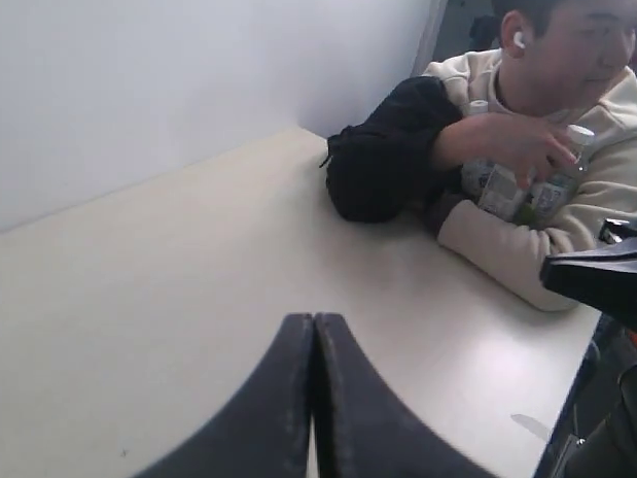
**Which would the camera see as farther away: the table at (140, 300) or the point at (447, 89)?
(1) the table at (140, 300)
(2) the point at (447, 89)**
2

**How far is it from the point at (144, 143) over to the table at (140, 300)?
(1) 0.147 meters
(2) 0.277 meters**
2

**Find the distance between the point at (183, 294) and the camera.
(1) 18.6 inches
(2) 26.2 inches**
2

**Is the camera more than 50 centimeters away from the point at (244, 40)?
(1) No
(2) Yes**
2

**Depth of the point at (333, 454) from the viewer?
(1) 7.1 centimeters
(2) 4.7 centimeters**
1

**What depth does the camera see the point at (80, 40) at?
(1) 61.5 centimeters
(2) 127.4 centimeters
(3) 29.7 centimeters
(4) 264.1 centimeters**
1

